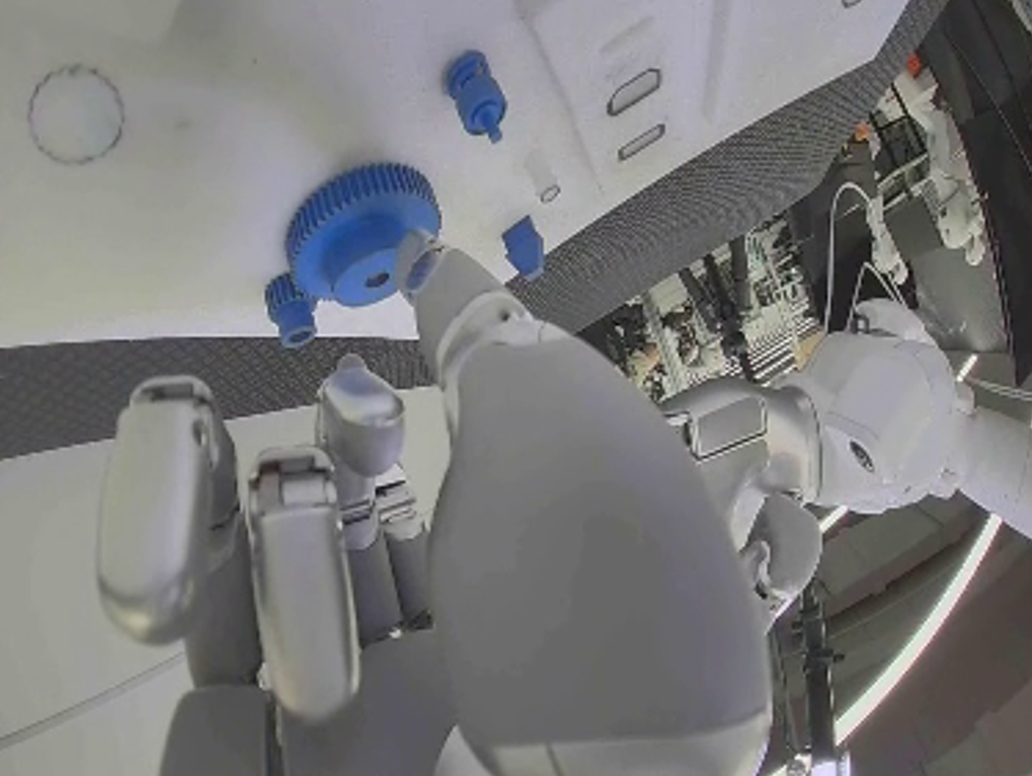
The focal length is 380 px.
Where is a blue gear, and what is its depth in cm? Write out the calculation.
Position in the image: (343, 241)
Endpoints: (313, 296), (407, 166)
Size in pixels = sqrt((407 - 313)^2 + (296 - 166)^2) = 160 px
True size: about 5.5 cm
Depth = focal length * true size / size in pixels = 380 * 5.5 / 160 = 13.1 cm
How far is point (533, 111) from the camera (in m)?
0.125
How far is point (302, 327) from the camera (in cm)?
15.1
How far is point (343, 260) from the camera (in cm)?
12.8
